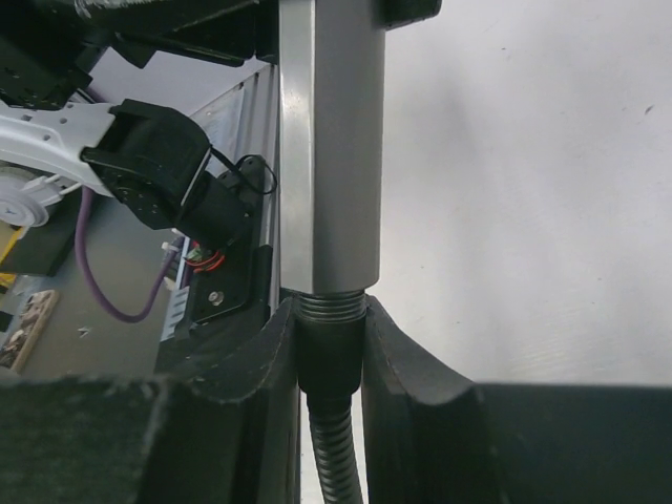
Which object has the greater depth, point [323, 318] or point [534, 334]? Answer: Point [534, 334]
Checking: how far is point [24, 232] from my camera right now? Answer: About 736 millimeters
Quick one: point [104, 231] or point [359, 25], which is farther out from the camera? Answer: Point [104, 231]
quick q: point [491, 243] farther from cam than point [288, 231]? (yes/no) Answer: Yes
how far point [104, 231] from point [534, 334] Answer: About 609 millimeters
